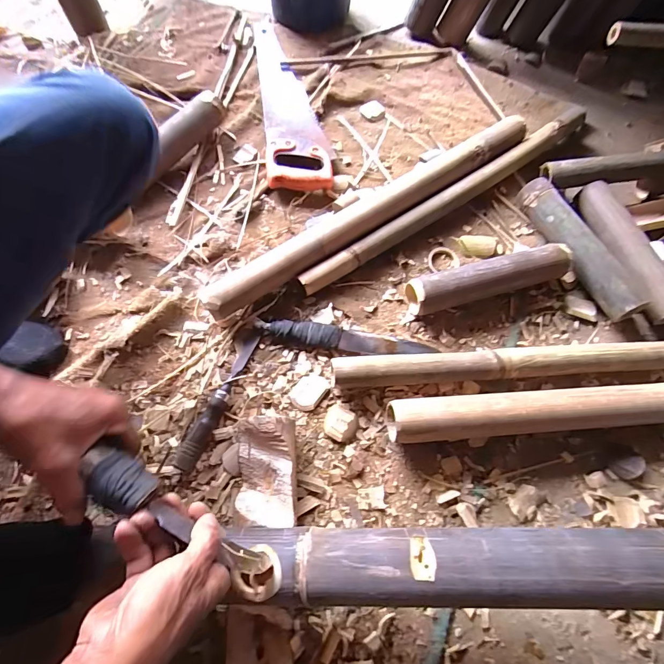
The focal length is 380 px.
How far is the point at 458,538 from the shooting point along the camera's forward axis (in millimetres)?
384

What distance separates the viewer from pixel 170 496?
1.184 ft

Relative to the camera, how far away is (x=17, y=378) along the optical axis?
1.023ft

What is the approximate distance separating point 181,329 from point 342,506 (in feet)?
1.123

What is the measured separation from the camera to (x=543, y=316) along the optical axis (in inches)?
23.94

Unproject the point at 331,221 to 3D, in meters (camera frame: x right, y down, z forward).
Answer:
(0.000, -0.174, 0.607)

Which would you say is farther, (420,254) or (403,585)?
(420,254)

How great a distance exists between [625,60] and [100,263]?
1089 millimetres

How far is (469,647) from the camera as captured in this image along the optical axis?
0.443m

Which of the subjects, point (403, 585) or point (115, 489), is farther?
point (403, 585)

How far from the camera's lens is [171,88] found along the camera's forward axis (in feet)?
2.472

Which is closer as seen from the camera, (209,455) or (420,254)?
(209,455)

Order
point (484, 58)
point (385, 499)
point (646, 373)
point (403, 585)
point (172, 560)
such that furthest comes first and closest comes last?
point (484, 58) > point (646, 373) > point (385, 499) > point (403, 585) > point (172, 560)

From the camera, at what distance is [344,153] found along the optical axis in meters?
0.727

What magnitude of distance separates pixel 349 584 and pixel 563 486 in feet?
1.080

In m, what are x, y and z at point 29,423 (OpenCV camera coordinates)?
(-0.234, 0.071, 0.298)

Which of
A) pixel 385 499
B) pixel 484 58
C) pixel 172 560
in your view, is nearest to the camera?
pixel 172 560

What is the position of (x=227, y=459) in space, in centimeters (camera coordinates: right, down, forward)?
(-13.7, 16.7, 50.6)

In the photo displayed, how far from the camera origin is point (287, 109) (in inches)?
29.25

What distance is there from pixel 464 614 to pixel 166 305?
0.560 metres

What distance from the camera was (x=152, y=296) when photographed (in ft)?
1.932

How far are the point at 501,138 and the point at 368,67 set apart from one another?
1.090 ft

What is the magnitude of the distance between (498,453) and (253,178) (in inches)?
23.59
